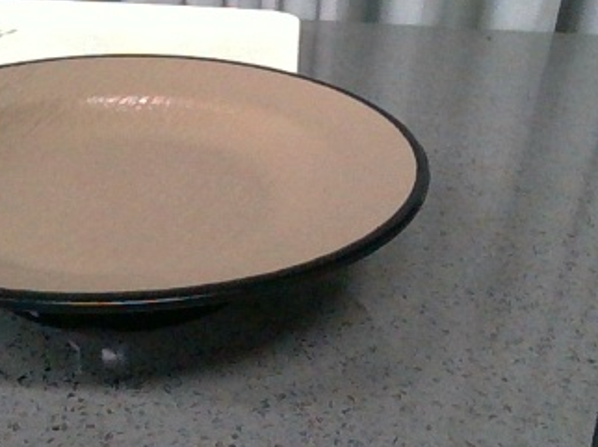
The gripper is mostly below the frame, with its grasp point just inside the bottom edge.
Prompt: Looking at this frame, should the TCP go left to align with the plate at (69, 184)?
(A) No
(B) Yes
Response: (B) Yes

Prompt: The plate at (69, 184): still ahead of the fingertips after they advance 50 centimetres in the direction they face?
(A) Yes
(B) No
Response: (B) No

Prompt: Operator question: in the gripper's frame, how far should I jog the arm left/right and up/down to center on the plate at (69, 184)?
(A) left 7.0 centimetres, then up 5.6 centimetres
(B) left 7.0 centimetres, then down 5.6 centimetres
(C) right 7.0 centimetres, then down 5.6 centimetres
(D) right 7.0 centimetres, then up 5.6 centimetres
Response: (B) left 7.0 centimetres, then down 5.6 centimetres

